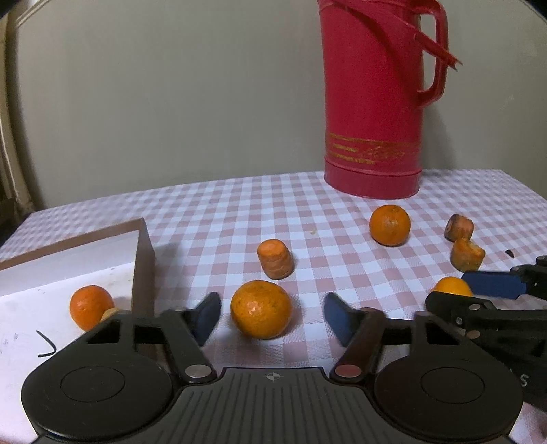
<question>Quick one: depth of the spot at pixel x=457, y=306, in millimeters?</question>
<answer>121 mm</answer>
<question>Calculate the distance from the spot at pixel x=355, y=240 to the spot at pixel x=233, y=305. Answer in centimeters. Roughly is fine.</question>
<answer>15 cm</answer>
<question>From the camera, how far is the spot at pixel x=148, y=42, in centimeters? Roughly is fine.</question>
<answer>32 cm</answer>
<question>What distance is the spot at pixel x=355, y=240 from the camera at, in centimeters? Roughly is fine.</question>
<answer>25 cm</answer>
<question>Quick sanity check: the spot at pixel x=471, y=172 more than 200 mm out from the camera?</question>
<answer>yes</answer>
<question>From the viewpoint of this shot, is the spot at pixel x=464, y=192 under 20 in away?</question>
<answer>yes</answer>
